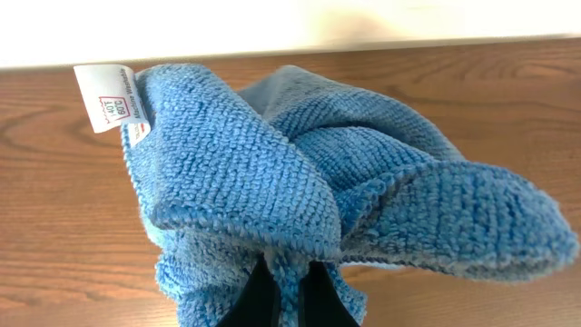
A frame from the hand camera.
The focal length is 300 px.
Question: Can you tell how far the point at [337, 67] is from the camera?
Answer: approximately 47.5 cm

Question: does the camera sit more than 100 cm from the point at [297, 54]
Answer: nope

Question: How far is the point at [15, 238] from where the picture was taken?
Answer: approximately 41.6 cm

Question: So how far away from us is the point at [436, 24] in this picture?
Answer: approximately 45.1 cm

